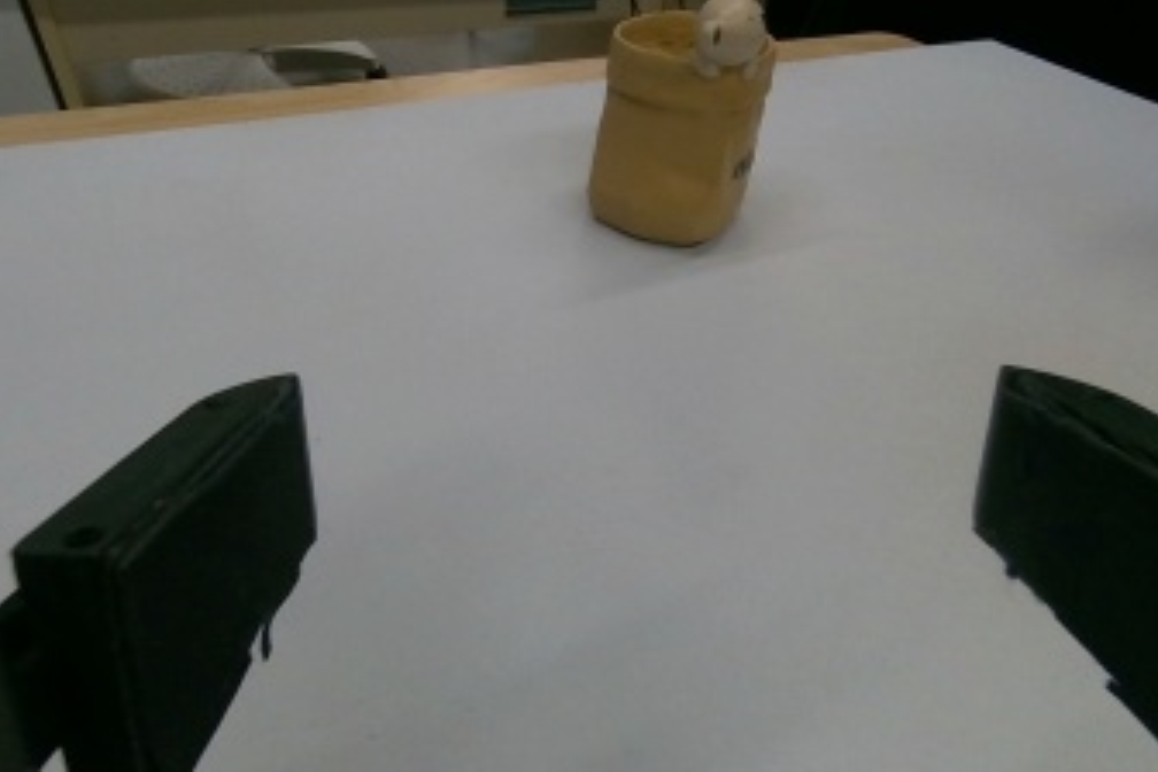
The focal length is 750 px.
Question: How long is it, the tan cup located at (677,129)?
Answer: 9.3 cm

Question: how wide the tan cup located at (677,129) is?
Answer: 6.2 cm

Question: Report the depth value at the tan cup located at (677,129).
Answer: 29.6 cm

